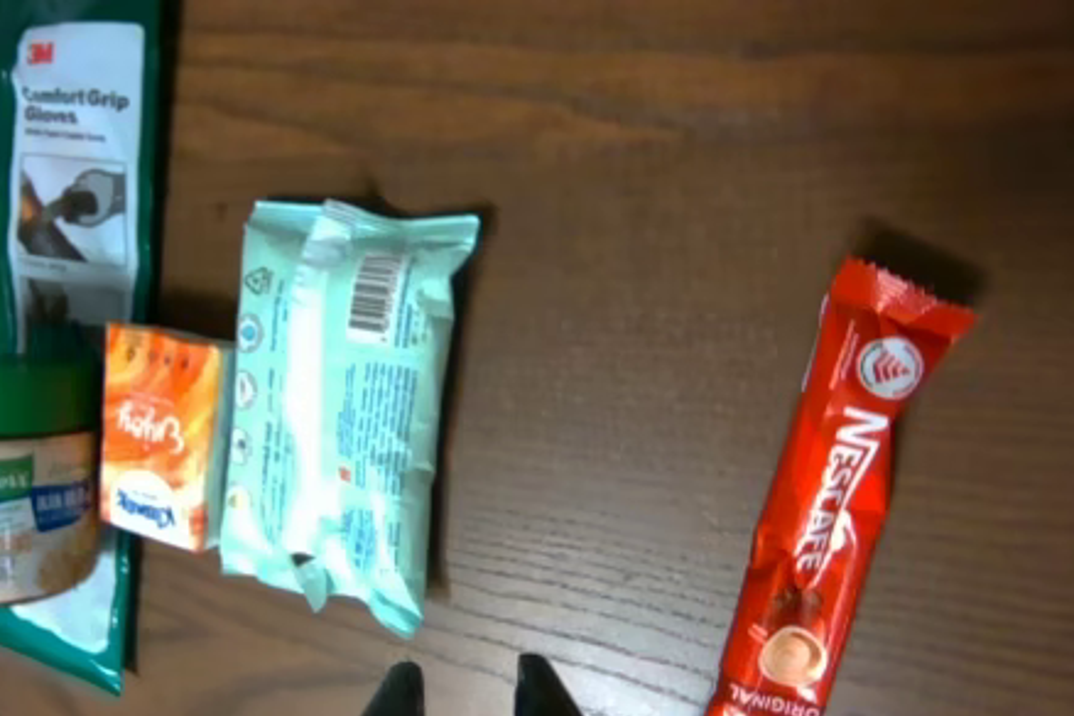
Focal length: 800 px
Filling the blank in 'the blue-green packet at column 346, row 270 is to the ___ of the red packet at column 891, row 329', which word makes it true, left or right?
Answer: left
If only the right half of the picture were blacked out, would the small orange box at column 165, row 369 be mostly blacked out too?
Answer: no
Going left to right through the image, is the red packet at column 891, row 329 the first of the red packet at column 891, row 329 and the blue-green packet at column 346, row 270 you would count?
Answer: no
